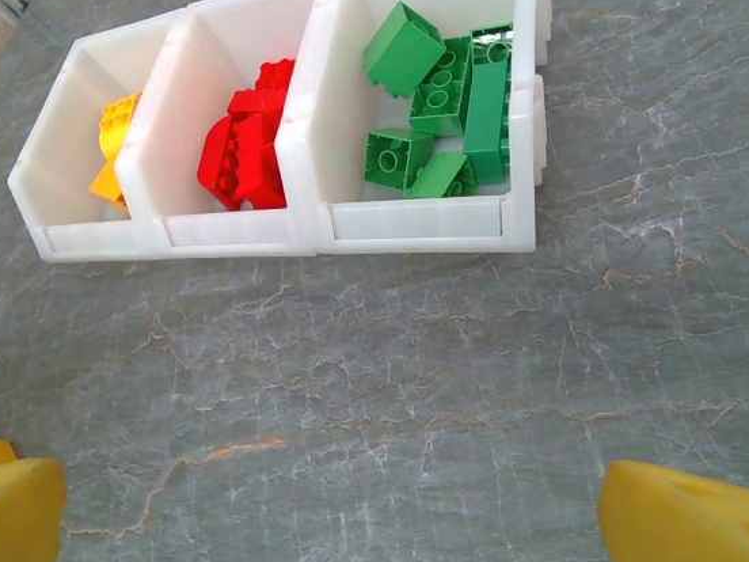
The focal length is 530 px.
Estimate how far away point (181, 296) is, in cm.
37.7
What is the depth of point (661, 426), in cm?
22.9
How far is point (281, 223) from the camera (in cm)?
30.9
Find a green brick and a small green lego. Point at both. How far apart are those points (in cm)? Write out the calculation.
Green brick: at (406, 46), depth ~ 31.0 cm
Small green lego: at (445, 175), depth ~ 28.7 cm
Gap in the image plane ~ 8.3 cm
Depth gap = 31.0 - 28.7 = 2.3 cm
Distance = sqrt(gap in the image plane**2 + depth gap**2) = sqrt(8.3**2 + 2.3**2) = 8.6 cm
